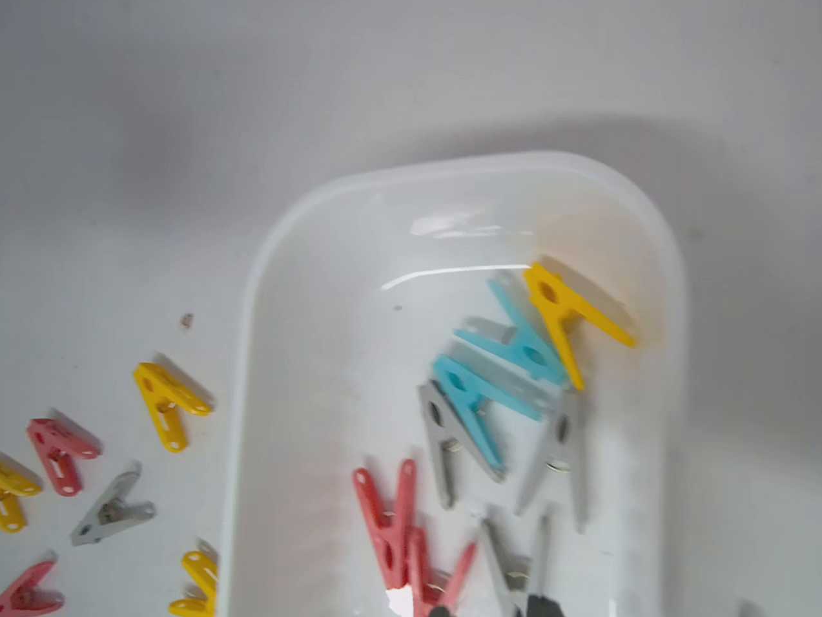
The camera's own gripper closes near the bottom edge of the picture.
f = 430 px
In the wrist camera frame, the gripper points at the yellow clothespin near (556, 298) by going up.
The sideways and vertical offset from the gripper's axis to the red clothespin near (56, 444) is 10 in to the left and 3 in down.
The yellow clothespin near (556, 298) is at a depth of 7 in.
